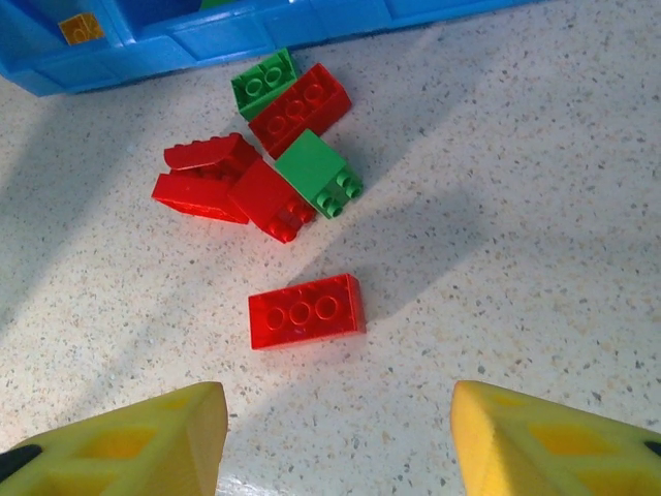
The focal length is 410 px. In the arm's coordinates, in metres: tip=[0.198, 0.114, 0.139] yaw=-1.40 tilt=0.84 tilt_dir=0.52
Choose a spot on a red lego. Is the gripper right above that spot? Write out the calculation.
Red lego: at (322, 309)
Where the gripper would land: (429, 391)
Offset right in the image: about -0.051 m
Offset up in the image: about 0.043 m
Image right, in the arm's axes = (cos(yaw), sin(yaw)) = (cos(-1.40), sin(-1.40)) = (0.170, -0.985)
Image up, in the arm's axes = (-sin(yaw), cos(yaw)) = (0.985, 0.170)
Move = offset right * image right + offset up * image up = -0.051 * (0.170, -0.985) + 0.043 * (0.985, 0.170) = (0.034, 0.058) m
Goal = tip + move = (0.198, 0.114) + (0.034, 0.058) = (0.232, 0.172) m
Distance to move = sqrt(0.034^2 + 0.058^2) = 0.067 m
Lined up (within 0.02 m)? 0.067 >= 0.02, so no
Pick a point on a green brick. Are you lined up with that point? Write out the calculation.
Green brick: at (311, 165)
Where the gripper would land: (429, 391)
Offset right in the image: about -0.052 m
Offset up in the image: about 0.126 m
Image right, in the arm's axes = (cos(yaw), sin(yaw)) = (cos(-1.40), sin(-1.40)) = (0.170, -0.985)
Image up, in the arm's axes = (-sin(yaw), cos(yaw)) = (0.985, 0.170)
Move = offset right * image right + offset up * image up = -0.052 * (0.170, -0.985) + 0.126 * (0.985, 0.170) = (0.115, 0.073) m
Goal = tip + move = (0.198, 0.114) + (0.115, 0.073) = (0.313, 0.187) m
Distance to move = sqrt(0.115^2 + 0.073^2) = 0.136 m
Lined up (within 0.02 m)? 0.136 >= 0.02, so no
